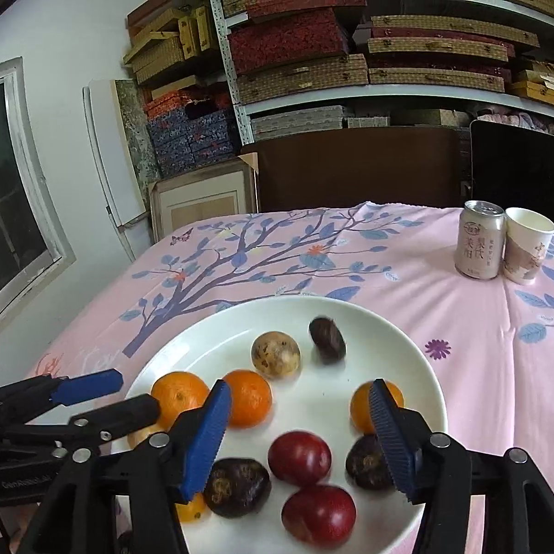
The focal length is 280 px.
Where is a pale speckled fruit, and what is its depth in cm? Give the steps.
Pixel: (276, 354)
Opposite edges: (251, 355), (300, 355)
Apparent size = 300 - 251 = 49 px
Real size ~ 4.0 cm
Depth = focal length * real size / apparent size = 280 * 4.0 / 49 = 22.9 cm
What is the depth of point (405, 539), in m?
0.127
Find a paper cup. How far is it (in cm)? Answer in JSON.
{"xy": [528, 251], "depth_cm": 25.5}
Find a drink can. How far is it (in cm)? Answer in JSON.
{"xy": [479, 244], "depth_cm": 28.6}
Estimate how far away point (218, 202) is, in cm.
117.8
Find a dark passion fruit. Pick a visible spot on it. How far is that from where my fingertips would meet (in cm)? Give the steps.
Where the fingertips would meet: pixel (304, 391), depth ~ 12.9 cm
Dark passion fruit: pixel (328, 340), depth ~ 23.7 cm
Ahead = object depth - fingertip depth = 23.7 - 12.9 = 10.8 cm
Right of the fingertips ~ 2.1 cm
Down from the fingertips ~ -1.3 cm
Straight-line distance = sqrt(ahead**2 + right**2 + down**2) = sqrt(10.8**2 + 2.1**2 + (-1.3)**2) = 11.1 cm
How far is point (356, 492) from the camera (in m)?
0.156
